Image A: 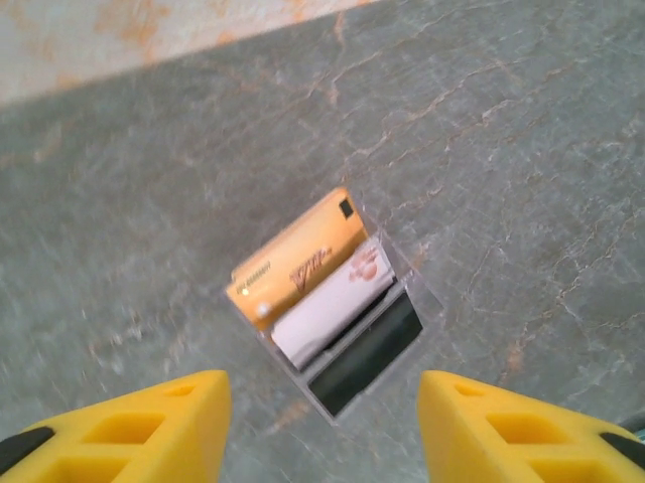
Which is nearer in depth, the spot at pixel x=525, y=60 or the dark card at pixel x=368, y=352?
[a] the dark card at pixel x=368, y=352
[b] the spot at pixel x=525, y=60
[a] the dark card at pixel x=368, y=352
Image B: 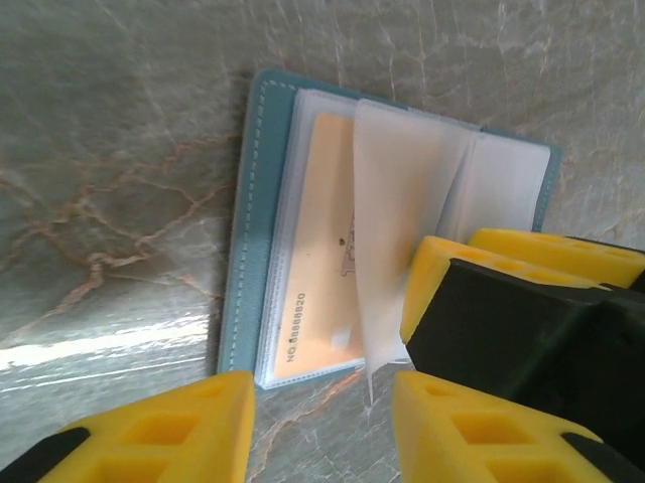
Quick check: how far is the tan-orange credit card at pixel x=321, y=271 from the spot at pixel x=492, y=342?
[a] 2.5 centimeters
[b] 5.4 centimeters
[b] 5.4 centimeters
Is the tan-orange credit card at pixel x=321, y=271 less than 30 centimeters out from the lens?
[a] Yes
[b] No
[a] Yes
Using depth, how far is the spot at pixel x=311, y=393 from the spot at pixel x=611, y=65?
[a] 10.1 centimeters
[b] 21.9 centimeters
[b] 21.9 centimeters
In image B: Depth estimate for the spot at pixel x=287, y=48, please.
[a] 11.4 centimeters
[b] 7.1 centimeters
[a] 11.4 centimeters
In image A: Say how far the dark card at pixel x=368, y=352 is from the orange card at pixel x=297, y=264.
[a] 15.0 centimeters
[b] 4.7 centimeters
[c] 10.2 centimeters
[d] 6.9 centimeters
[d] 6.9 centimeters
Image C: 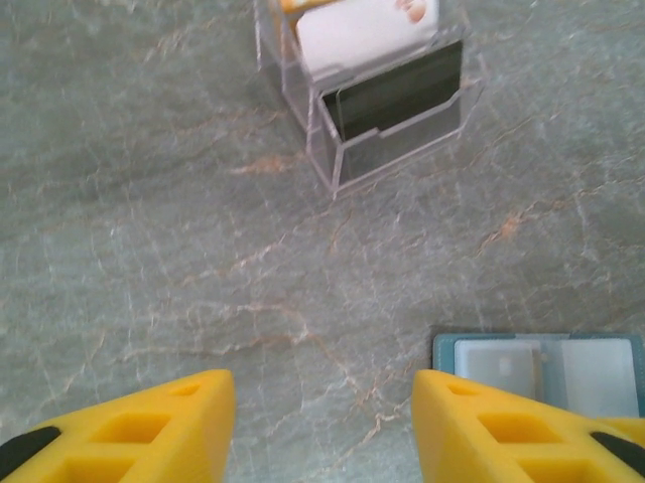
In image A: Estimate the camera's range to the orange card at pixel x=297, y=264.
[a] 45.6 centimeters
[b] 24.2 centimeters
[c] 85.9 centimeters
[b] 24.2 centimeters
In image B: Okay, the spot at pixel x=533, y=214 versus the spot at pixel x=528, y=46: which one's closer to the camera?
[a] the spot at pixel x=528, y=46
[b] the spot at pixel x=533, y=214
[a] the spot at pixel x=528, y=46
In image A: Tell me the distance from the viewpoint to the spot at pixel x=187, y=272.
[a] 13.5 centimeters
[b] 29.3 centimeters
[b] 29.3 centimeters
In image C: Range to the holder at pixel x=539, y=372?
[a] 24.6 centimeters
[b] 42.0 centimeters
[a] 24.6 centimeters
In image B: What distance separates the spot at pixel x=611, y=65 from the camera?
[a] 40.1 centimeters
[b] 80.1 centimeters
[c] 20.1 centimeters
[c] 20.1 centimeters
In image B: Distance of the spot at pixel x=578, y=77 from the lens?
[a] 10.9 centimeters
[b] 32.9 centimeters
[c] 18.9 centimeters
[c] 18.9 centimeters
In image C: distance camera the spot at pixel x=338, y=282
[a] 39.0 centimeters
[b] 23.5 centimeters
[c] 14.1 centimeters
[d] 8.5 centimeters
[b] 23.5 centimeters
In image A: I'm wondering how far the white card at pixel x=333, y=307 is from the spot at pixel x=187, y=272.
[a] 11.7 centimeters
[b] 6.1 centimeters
[a] 11.7 centimeters
